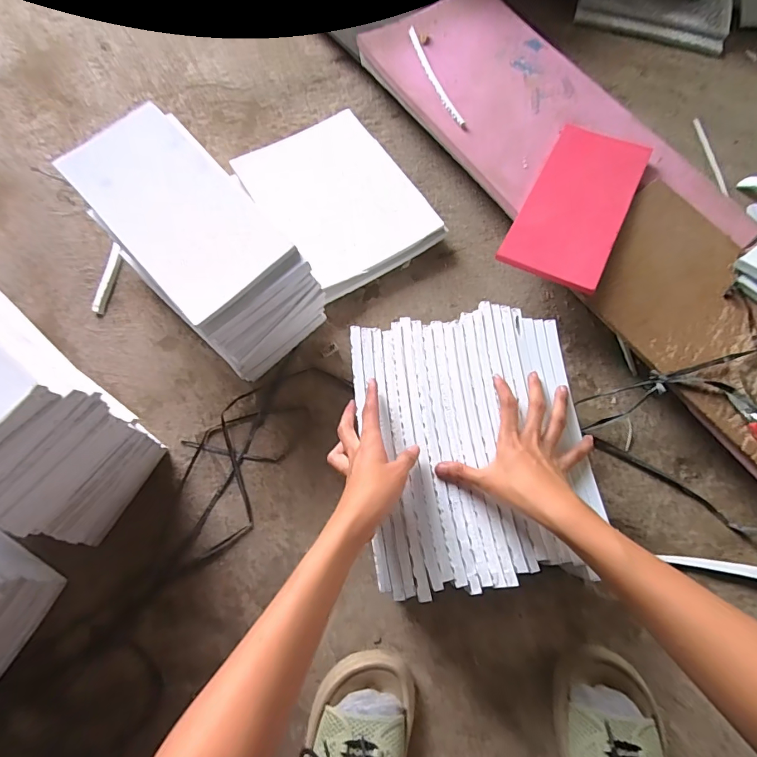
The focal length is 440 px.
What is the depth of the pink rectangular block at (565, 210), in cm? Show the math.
Endpoints: (602, 134), (542, 277)
Real size ≈ 21.4 cm
Size in pixels = sqrt((602 - 542)^2 + (277 - 134)^2) = 155 px
Distance from the camera = focal length * real size / size in pixels = 440 * 21.4 / 155 = 60.7 cm
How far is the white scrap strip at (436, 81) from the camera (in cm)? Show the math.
Endpoints: (408, 30), (463, 129)
Real size ≈ 18.2 cm
Size in pixels = sqrt((463 - 408)^2 + (129 - 30)^2) = 113 px
Distance from the camera = focal length * real size / size in pixels = 440 * 18.2 / 113 = 70.9 cm
